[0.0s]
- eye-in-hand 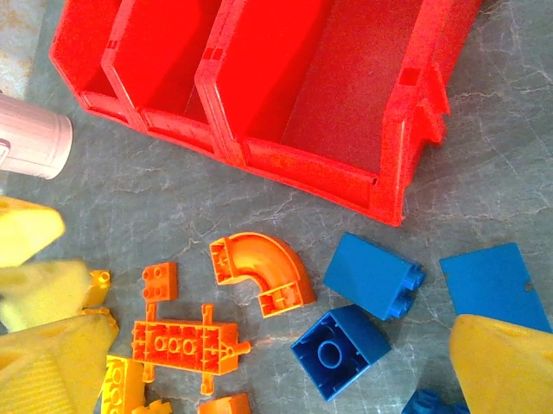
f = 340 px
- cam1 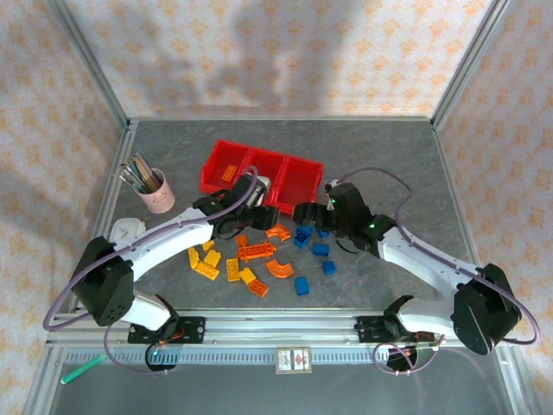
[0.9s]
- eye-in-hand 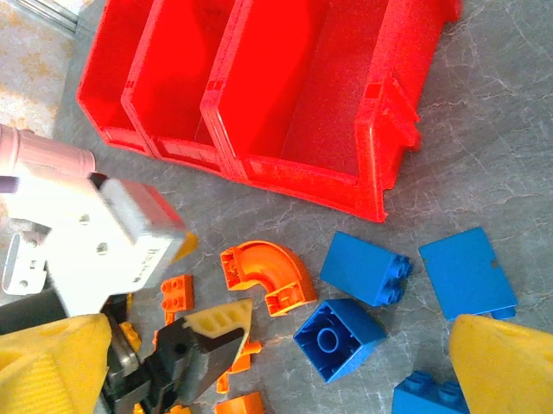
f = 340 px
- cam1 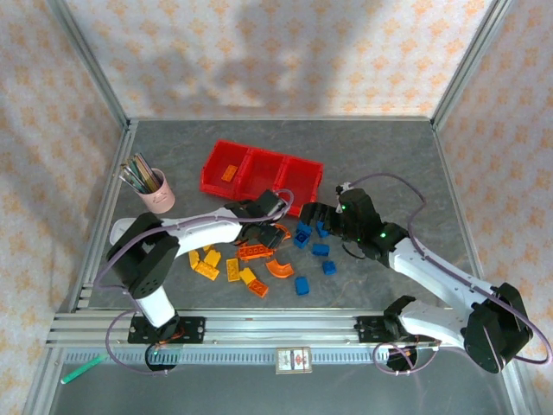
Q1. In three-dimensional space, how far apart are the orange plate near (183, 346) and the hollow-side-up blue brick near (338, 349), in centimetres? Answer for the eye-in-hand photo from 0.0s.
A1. 13.4 centimeters

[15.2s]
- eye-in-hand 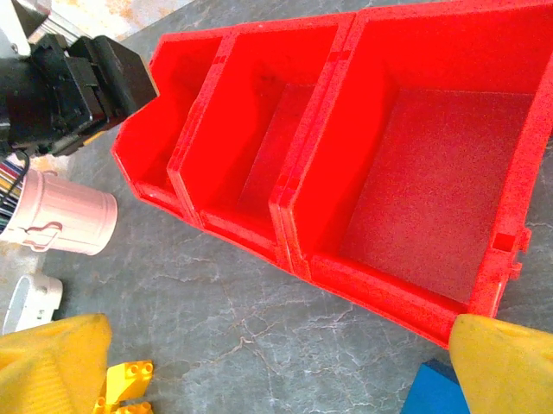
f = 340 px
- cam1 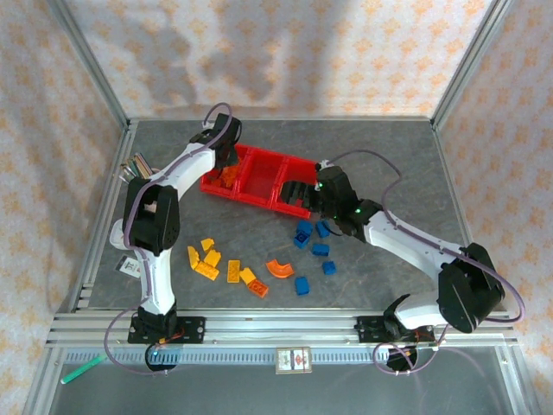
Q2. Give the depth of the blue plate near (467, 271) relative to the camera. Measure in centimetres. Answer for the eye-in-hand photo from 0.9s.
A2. 16.3 centimeters

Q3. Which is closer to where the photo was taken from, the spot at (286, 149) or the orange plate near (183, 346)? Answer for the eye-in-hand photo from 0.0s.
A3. the spot at (286, 149)

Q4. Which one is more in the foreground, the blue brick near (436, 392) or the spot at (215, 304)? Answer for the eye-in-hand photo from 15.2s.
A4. the blue brick near (436, 392)

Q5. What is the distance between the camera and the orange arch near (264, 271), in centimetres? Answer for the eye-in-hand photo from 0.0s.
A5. 23.2 centimeters

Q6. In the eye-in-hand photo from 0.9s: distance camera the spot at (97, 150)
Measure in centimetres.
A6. 49.6 centimeters

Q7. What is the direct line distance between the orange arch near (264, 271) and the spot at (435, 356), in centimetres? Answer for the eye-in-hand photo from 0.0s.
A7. 11.4 centimeters

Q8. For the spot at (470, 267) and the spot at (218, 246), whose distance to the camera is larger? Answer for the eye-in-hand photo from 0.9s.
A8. the spot at (218, 246)

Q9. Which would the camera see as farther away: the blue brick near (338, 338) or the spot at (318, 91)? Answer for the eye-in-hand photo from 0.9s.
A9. the spot at (318, 91)

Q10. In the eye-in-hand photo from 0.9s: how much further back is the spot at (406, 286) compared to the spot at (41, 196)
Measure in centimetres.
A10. 5.3 centimeters

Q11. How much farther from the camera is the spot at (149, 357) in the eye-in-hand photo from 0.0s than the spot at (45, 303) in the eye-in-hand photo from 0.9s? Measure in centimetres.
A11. 9.4 centimeters

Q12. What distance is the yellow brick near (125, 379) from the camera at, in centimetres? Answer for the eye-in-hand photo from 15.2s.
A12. 31.8 centimeters

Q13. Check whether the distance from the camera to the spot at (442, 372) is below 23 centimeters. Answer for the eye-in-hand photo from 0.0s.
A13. yes

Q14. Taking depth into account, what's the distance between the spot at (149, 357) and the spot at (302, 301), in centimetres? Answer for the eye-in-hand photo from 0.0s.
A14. 14.5 centimeters

